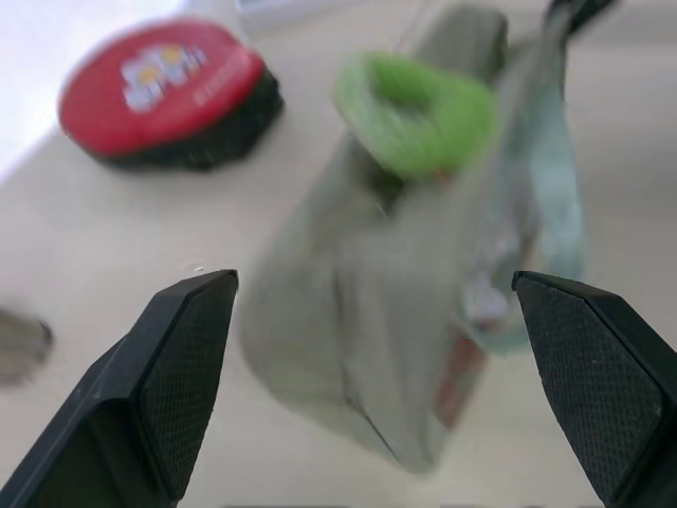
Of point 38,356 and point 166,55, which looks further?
point 166,55

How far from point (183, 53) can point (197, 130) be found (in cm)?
10.2

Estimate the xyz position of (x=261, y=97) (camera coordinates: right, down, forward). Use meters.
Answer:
(-0.071, -0.146, 0.384)

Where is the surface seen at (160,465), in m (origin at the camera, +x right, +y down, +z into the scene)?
(-0.028, 0.033, 0.064)

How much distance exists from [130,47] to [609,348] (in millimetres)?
509

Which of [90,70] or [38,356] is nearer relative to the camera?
[38,356]

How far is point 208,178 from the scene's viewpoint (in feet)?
1.352

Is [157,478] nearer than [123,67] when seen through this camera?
Yes

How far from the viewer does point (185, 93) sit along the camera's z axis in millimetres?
374

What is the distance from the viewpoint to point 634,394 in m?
0.062

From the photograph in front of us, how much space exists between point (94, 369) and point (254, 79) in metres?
0.362

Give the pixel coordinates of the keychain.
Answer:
[417,110]

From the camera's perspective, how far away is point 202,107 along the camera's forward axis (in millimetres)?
365

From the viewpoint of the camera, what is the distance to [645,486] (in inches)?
2.44

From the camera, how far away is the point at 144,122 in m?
0.368

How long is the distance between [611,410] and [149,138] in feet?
1.273

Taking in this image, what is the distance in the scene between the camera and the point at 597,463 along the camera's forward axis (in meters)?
0.070

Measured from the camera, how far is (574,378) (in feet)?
0.253
